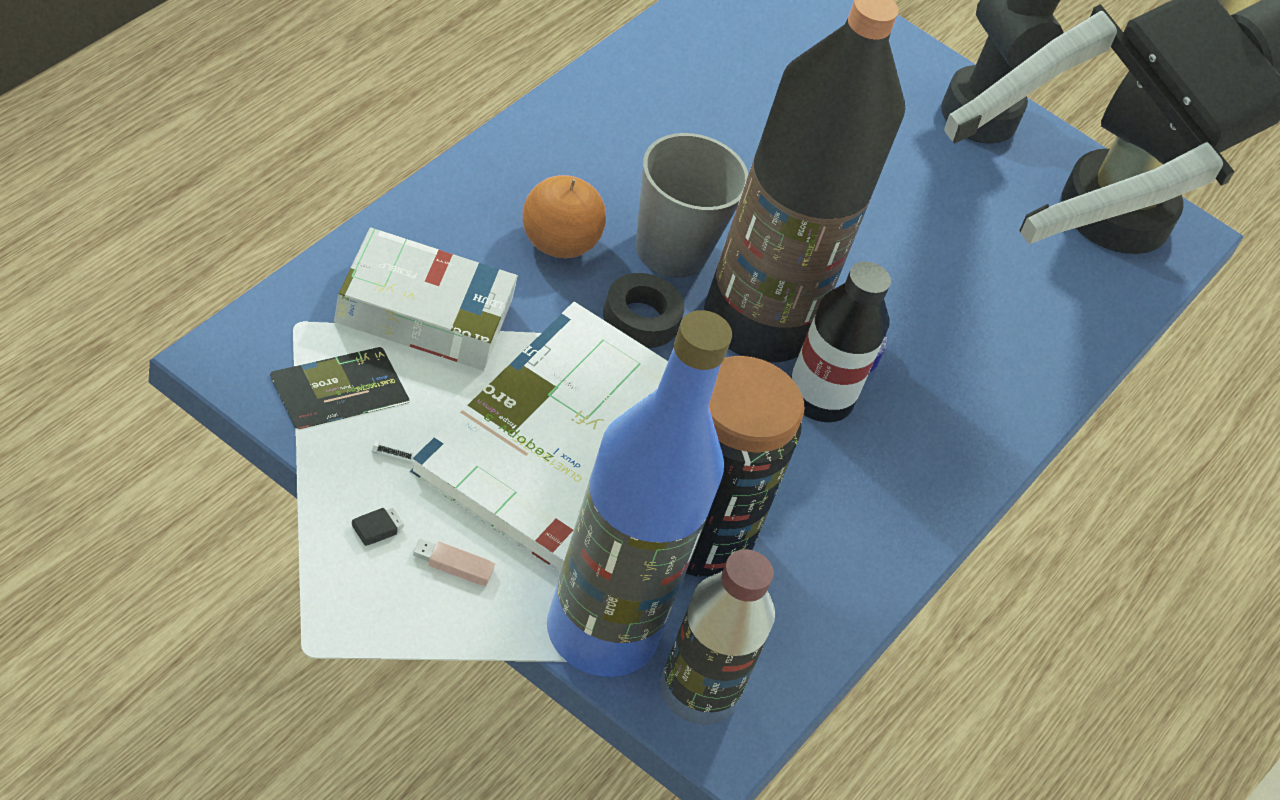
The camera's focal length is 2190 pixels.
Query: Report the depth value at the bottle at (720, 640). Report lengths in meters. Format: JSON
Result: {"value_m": 1.36}
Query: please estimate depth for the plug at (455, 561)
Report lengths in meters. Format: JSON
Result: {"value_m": 1.46}
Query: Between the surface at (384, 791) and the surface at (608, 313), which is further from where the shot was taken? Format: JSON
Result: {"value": "surface at (384, 791)"}
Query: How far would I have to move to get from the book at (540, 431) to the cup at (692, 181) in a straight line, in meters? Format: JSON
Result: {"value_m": 0.27}
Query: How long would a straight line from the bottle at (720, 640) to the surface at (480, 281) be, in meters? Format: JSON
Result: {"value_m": 0.37}
